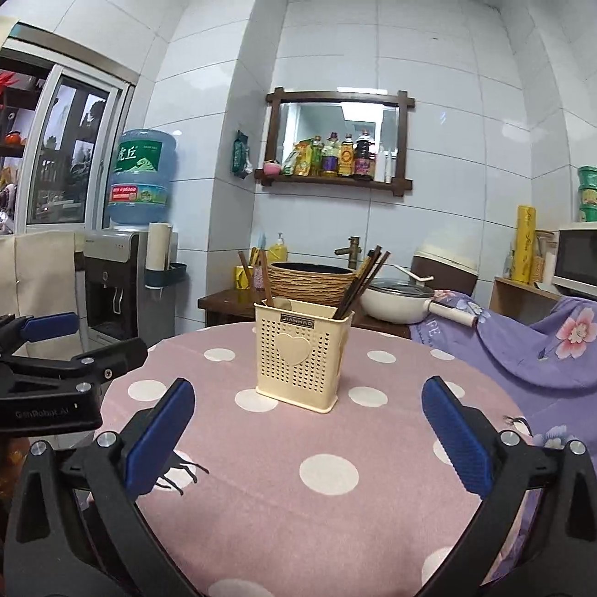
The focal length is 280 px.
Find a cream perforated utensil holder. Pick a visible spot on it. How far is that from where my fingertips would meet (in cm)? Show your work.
Where the fingertips would meet: pixel (309, 374), depth ≈ 12.9 cm
Cream perforated utensil holder: pixel (301, 345), depth ≈ 41.1 cm
Forward = object depth - fingertip depth = 41.1 - 12.9 = 28.2 cm
Right of the fingertips ≈ -0.9 cm
Down from the fingertips ≈ 3.5 cm
Straight-line distance = √(forward² + right² + down²) = √(28.2² + (-0.9)² + 3.5²) = 28.4 cm
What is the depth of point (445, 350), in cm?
82.9
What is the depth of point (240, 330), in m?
0.759
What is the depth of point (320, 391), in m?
0.417
